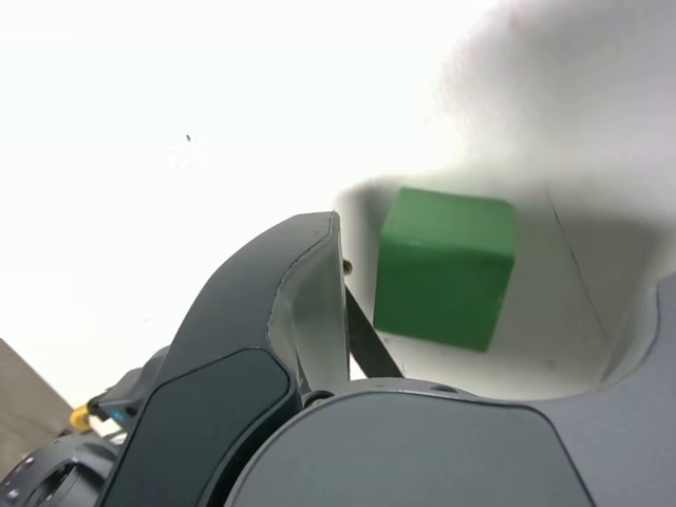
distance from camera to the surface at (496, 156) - 142 mm
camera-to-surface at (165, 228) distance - 206 mm
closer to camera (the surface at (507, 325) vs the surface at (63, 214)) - the surface at (507, 325)
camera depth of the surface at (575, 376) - 180 mm
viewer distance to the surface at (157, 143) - 180 mm
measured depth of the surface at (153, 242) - 213 mm
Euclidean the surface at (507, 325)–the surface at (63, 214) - 232 mm
